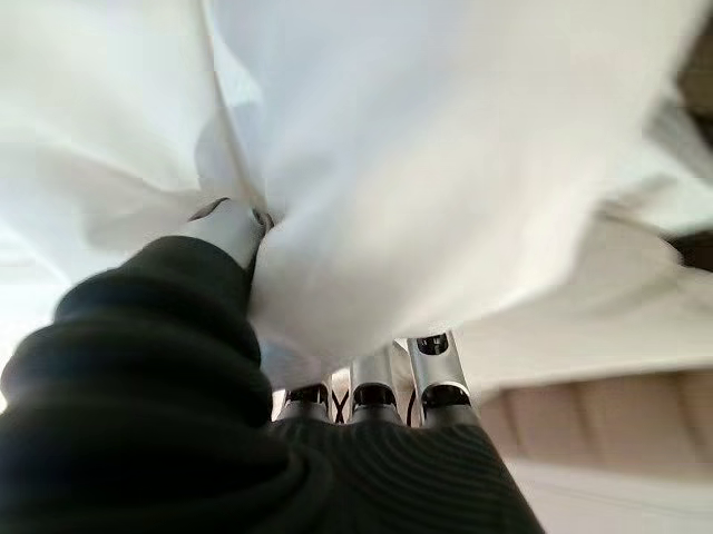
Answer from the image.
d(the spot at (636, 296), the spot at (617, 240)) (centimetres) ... 10.4
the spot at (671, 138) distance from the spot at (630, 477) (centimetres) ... 65.8
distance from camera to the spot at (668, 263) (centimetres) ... 54.3
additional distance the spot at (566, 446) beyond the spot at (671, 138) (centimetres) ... 33.0
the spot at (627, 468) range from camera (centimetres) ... 70.3
